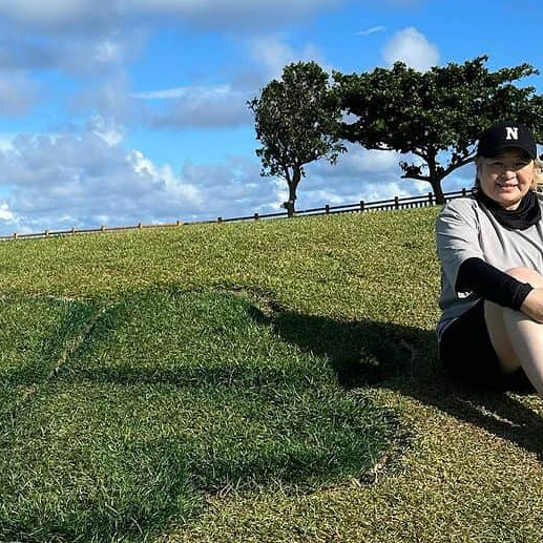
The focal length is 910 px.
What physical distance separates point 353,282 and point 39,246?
5.75 m

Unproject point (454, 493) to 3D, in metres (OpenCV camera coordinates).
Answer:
(0.90, 1.09, 4.61)

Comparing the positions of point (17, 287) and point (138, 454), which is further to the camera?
point (17, 287)

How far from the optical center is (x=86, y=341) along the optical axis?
23.8 feet

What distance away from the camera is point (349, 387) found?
6134 millimetres

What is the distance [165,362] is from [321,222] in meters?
6.44

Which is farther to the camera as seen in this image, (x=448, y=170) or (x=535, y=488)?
(x=448, y=170)

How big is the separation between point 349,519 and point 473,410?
5.14 feet

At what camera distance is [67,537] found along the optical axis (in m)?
4.24

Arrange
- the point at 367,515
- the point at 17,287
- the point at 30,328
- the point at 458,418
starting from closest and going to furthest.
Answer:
the point at 367,515 → the point at 458,418 → the point at 30,328 → the point at 17,287

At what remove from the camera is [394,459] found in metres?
5.00

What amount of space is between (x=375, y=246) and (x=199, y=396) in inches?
170

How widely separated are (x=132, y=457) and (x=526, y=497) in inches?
79.2

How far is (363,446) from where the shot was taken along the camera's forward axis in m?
5.09

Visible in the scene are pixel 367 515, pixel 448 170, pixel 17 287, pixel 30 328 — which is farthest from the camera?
pixel 448 170

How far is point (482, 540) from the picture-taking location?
4.13 m

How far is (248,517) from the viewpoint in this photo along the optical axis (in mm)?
4426

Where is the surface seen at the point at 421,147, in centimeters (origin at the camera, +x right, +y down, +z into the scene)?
(654, -543, 3996)

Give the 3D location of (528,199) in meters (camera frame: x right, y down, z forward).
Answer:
(1.54, -0.44, 5.55)

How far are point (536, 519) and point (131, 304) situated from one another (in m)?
4.49

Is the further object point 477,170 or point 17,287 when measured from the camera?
point 17,287

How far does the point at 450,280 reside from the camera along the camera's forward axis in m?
5.52

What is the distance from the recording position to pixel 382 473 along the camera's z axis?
4.86 meters
